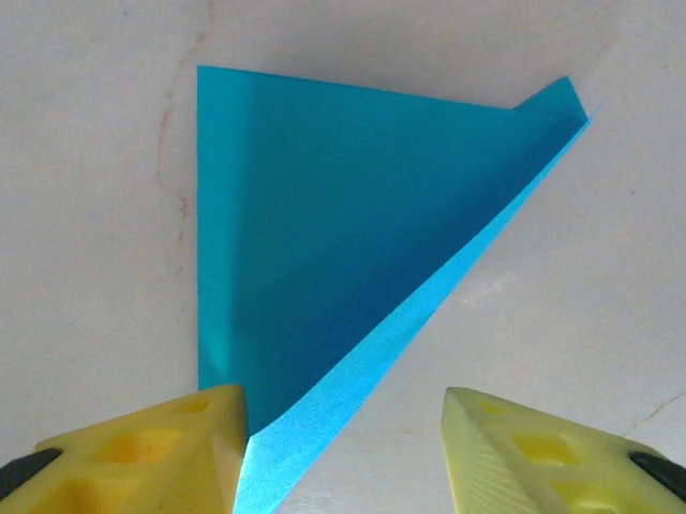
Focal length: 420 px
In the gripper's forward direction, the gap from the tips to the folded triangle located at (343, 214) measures 1.1 inches.
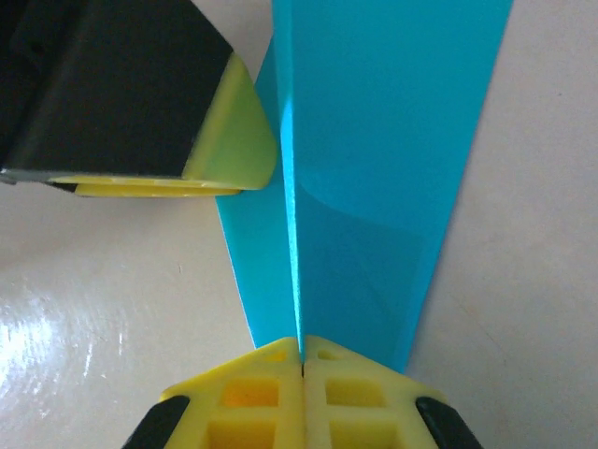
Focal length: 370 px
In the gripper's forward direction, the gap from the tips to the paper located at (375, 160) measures 2.1 inches.
